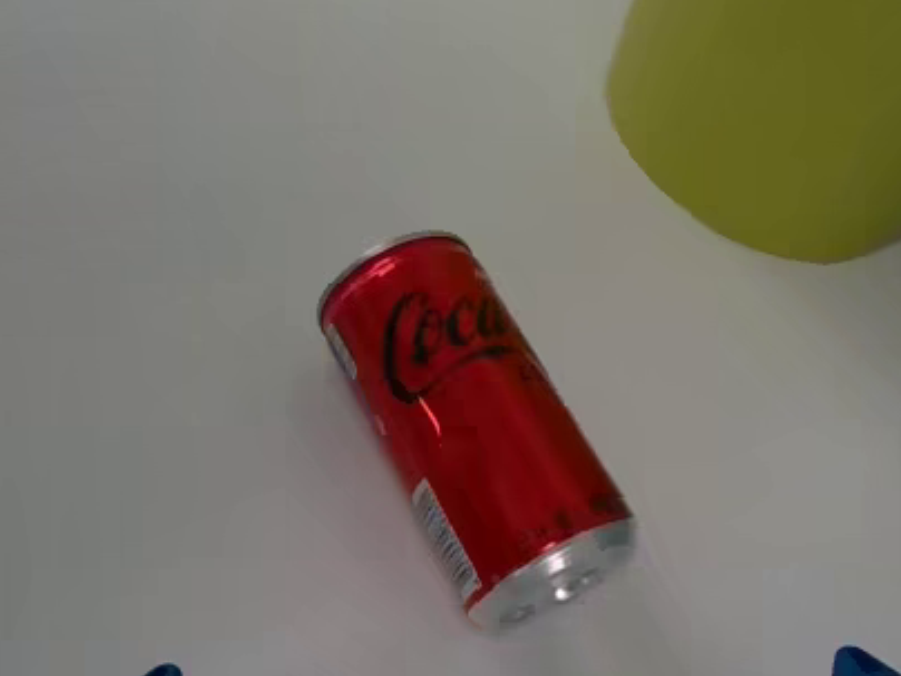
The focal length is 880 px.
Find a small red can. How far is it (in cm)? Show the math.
Location: (473, 427)
Endpoints: (385, 248), (568, 600)
Apparent size = sqrt((568 - 385)^2 + (600 - 248)^2) = 397 px
Actual size: about 11.1 cm
Depth = focal length * actual size / apparent size = 880 * 11.1 / 397 = 24.6 cm
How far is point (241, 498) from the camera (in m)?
0.249
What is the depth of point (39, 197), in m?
0.280
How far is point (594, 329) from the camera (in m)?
0.323
